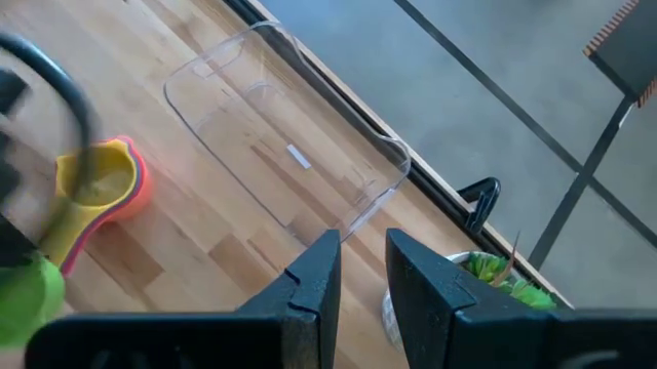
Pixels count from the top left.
**Question:** What is the full left/right, up/down, forward/back move of the jaws toward the potted plant? Give it in cm. Roughly is fine.
**Answer:** right: 15 centimeters, down: 14 centimeters and forward: 19 centimeters

